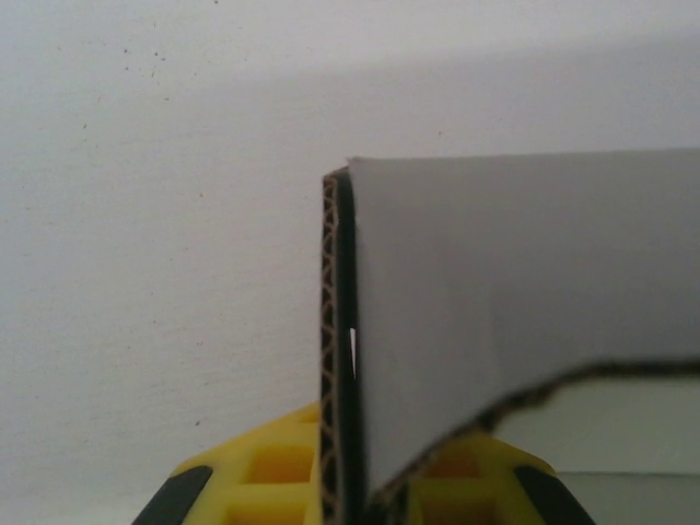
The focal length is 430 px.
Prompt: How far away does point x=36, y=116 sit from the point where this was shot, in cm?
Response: 13.6 cm

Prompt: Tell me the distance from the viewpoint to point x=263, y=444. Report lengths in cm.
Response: 7.1 cm

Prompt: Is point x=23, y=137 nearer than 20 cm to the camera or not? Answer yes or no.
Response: yes

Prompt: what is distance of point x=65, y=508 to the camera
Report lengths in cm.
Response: 11.9 cm

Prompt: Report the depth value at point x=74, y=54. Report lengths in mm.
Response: 140 mm

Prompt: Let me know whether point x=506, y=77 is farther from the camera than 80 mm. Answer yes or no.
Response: yes

